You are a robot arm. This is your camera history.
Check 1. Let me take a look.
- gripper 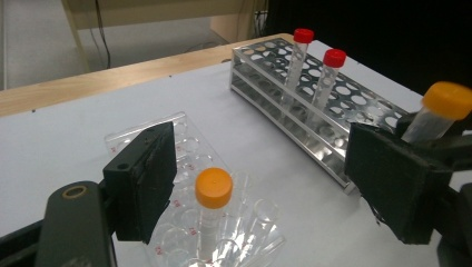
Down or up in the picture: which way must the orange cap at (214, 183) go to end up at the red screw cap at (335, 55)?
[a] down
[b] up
[b] up

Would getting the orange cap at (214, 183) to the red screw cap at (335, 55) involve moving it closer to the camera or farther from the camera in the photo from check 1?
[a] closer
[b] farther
[b] farther

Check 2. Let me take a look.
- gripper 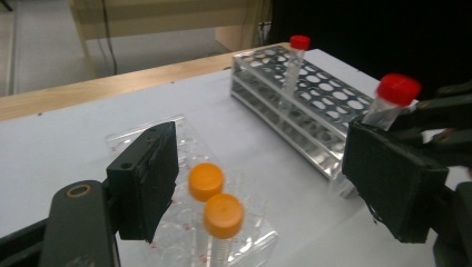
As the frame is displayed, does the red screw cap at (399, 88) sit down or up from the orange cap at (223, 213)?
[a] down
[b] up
[b] up

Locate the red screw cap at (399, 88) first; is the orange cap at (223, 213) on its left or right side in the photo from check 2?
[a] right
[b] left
[b] left

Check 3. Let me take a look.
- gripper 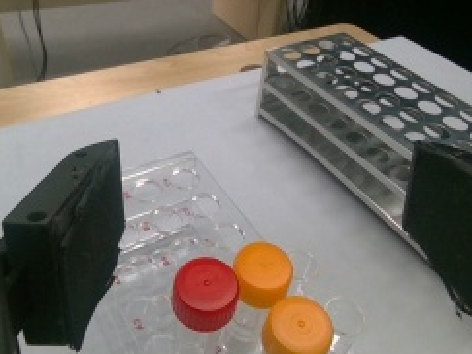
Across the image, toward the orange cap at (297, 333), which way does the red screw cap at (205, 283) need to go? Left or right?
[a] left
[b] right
[b] right

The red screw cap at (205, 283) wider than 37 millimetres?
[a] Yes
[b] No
[b] No

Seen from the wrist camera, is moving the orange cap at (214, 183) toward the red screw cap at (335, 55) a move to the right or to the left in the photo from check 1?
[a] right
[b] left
[a] right

